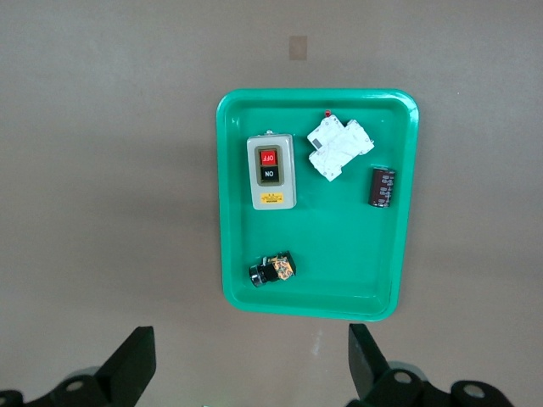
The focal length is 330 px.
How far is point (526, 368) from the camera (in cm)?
50.4
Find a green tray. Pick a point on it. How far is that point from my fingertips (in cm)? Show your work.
Where the fingertips would meet: pixel (253, 331), depth ≈ 16.4 cm
Green tray: pixel (246, 254), depth ≈ 52.1 cm
Forward = object depth − fingertip depth = 52.1 − 16.4 = 35.7 cm
Right of the fingertips ≈ -3.4 cm
Down from the fingertips ≈ 1.3 cm
Straight-line distance = √(forward² + right² + down²) = √(35.7² + (-3.4)² + 1.3²) = 35.9 cm
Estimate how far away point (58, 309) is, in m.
0.611
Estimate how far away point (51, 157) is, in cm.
52.4
